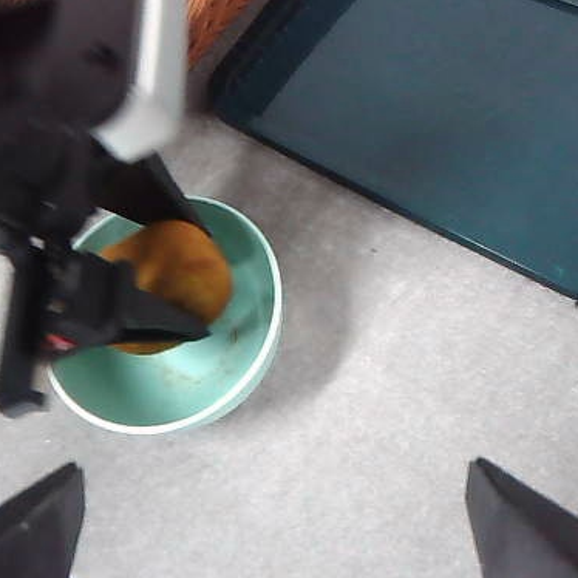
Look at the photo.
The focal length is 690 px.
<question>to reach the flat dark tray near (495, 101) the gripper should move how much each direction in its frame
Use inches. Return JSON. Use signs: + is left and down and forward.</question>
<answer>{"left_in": -4.8, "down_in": -1.7, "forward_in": 11.7}</answer>
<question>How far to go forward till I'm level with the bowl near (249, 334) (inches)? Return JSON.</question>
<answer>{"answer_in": 8.9}</answer>
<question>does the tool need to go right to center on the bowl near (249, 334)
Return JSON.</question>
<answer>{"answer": false}</answer>
